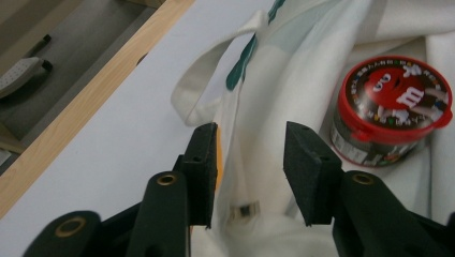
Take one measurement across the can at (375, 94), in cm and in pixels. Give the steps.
Real span ≈ 6.9 cm
Edges: (354, 66), (413, 146)
Span in the image = √((413 − 354)² + (146 − 66)²) = 99 px
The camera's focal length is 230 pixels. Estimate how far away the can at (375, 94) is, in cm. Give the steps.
Distance = focal length × real span ÷ span in the image = 230 × 6.9 ÷ 99 = 16.0 cm
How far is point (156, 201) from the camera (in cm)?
6.1
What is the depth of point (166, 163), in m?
0.264
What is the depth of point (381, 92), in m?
0.156
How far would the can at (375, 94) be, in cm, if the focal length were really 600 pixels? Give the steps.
Distance = focal length × real span ÷ span in the image = 600 × 6.9 ÷ 99 = 41.8 cm
